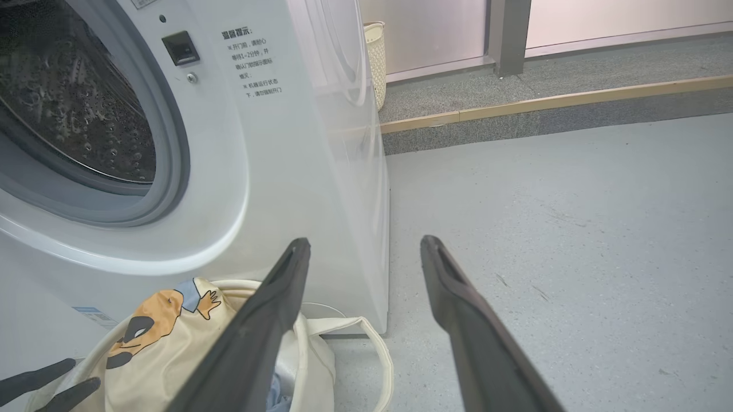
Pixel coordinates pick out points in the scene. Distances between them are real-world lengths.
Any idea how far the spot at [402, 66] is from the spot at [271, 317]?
123.7 cm

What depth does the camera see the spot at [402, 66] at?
115.0 cm

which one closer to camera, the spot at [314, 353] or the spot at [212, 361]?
The spot at [212, 361]

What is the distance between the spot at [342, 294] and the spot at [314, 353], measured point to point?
8.7 cm

